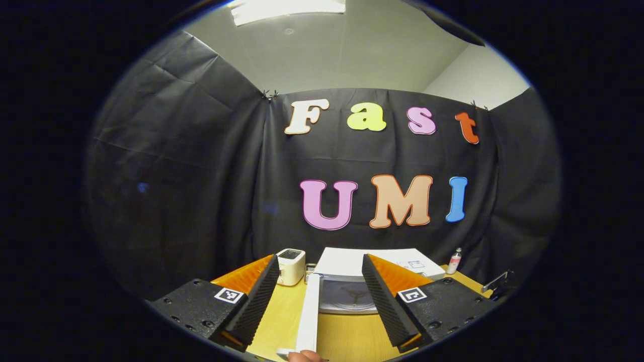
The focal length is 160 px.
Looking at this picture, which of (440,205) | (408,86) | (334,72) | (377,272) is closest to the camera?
(377,272)

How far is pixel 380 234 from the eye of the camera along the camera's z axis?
0.75m

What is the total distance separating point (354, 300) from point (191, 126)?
991 mm

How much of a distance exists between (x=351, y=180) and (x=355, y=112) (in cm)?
49.8

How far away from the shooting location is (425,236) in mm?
687

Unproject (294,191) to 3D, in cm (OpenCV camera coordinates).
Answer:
(-15.4, 4.7, 89.5)

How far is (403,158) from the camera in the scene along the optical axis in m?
0.77

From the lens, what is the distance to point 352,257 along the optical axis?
0.51 meters

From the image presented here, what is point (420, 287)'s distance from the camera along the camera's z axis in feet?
0.21

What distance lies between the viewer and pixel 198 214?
53.1 cm

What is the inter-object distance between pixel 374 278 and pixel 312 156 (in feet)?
2.80

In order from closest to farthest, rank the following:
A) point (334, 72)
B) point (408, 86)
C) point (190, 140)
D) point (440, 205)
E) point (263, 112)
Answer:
point (190, 140), point (440, 205), point (263, 112), point (334, 72), point (408, 86)

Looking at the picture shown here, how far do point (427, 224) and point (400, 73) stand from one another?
2.03m

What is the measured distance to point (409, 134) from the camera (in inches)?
30.69

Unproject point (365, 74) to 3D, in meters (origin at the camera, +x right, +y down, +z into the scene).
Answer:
(0.514, -1.475, 1.419)

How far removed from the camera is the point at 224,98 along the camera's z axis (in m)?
0.61

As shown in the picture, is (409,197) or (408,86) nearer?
(409,197)

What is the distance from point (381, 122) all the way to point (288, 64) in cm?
125.9

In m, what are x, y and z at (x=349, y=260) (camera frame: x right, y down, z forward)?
(0.096, 0.289, 0.481)

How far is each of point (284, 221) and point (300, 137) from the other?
580mm

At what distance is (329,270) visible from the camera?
404mm

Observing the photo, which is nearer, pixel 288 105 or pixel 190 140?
pixel 190 140

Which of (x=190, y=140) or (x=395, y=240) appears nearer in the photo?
(x=190, y=140)
